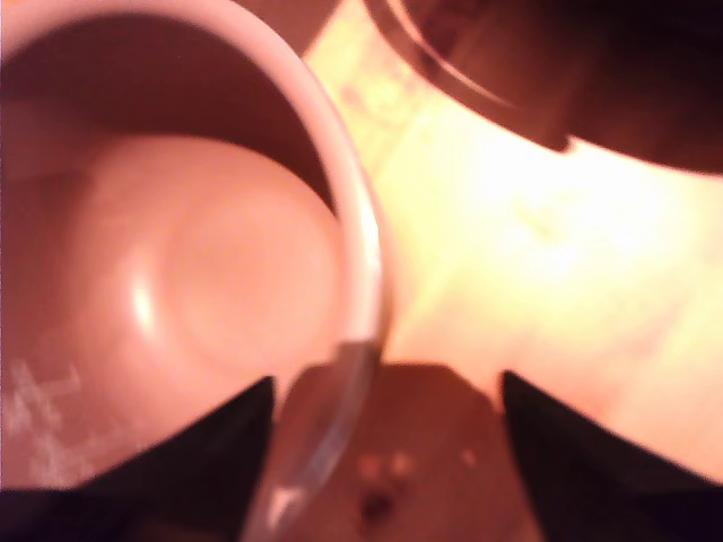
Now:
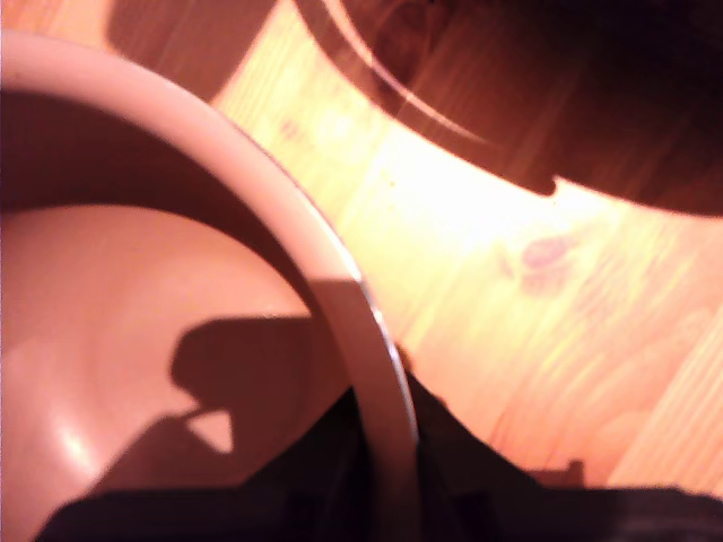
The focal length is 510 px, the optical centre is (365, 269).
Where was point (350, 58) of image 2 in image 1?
[400, 36]
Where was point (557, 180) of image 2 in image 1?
[571, 138]
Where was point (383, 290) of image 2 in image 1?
[414, 230]
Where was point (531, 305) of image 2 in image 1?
[542, 249]
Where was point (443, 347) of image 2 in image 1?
[461, 281]
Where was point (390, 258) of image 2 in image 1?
[421, 202]
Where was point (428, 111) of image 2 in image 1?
[463, 79]
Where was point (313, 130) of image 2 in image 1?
[366, 95]
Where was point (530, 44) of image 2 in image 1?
[555, 24]
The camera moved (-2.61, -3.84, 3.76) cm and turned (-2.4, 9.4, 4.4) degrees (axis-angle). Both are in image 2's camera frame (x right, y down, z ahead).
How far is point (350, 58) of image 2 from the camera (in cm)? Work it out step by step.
In image 1: (400, 36)
Lens distortion: small
Corrected for the turn = (400, 36) rotated by (2.4, -9.4, -4.4) degrees = (297, 10)
Parallax in x = 297 - 350 = -53 px
Pixels from centre = 297 - 365 = -68 px
Depth = (focal length * move right - pixels from centre * move ahead) / parallax = (510 * (-2.61) - (-68) * 3.76) / (-53) = (-1331.1 - (-255.68)) / (-53) = -1075.42 / (-53) = 20.3 cm
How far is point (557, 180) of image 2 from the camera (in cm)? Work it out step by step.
In image 1: (571, 138)
Lens distortion: small
Corrected for the turn = (571, 138) rotated by (2.4, -9.4, -4.4) degrees = (470, 110)
Parallax in x = 470 - 557 = -87 px
Pixels from centre = 470 - 365 = 105 px
Depth = (focal length * move right - pixels from centre * move ahead) / parallax = (510 * (-2.61) - 105 * 3.76) / (-87) = (-1331.1 - 394.8) / (-87) = -1725.9 / (-87) = 19.8 cm
